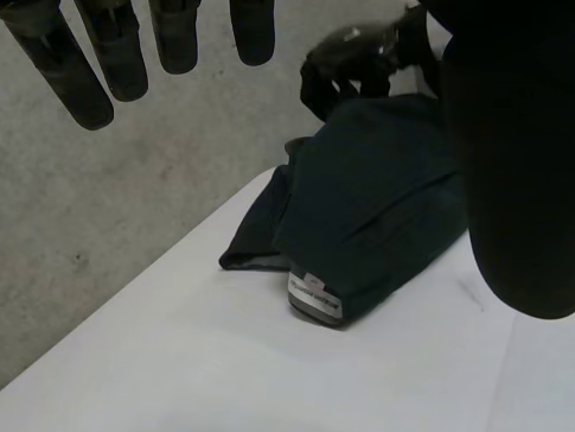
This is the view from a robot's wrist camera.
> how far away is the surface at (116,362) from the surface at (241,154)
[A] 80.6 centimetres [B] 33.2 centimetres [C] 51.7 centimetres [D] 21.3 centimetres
C
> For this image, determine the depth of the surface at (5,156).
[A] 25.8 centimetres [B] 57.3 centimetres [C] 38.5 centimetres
B
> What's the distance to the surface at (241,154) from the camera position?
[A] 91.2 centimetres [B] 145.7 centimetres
A
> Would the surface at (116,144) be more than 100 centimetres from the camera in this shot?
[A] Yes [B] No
B
